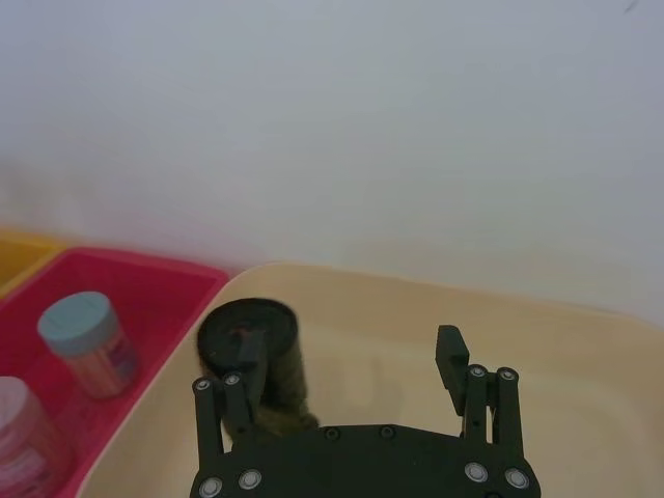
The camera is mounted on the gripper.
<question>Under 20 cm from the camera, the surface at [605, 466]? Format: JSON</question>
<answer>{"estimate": false}</answer>
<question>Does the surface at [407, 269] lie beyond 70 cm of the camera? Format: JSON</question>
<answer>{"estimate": false}</answer>
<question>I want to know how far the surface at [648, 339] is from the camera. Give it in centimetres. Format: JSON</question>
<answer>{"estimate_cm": 25.2}</answer>
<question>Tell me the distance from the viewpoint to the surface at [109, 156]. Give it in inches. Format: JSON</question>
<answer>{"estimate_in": 13.7}</answer>
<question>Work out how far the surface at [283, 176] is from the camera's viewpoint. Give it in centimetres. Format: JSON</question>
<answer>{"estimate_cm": 29.2}</answer>
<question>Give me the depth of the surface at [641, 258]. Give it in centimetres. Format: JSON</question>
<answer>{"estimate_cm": 23.6}</answer>
